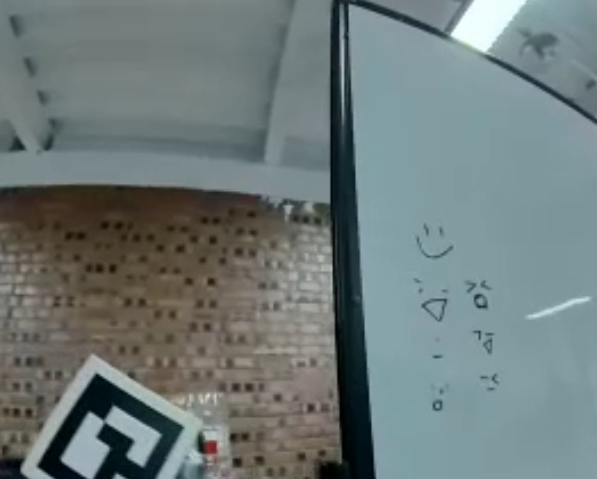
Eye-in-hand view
### Estimate the distance between the camera and the spot at pixel (249,142). Give it in centimeters. Answer in a sentence.
That's 213 cm.

### Between the spot at pixel (326,131) and the spot at pixel (320,375), which is at greater depth? Answer in a sentence.
The spot at pixel (326,131) is deeper.

### Is the spot at pixel (295,226) more in the foreground than the spot at pixel (249,466)? True or false?
False

### Range to the spot at pixel (238,124) in centimeters? Tell me briefly.
Close to 205 cm.

### If I drew a straight line from the spot at pixel (238,124) to the spot at pixel (326,131), how long would it be in centimeters? Tell me briefly.
approx 49 cm

### Depth estimate for the spot at pixel (283,343), please. Give it in centimeters. Answer in a sentence.
That's 160 cm.

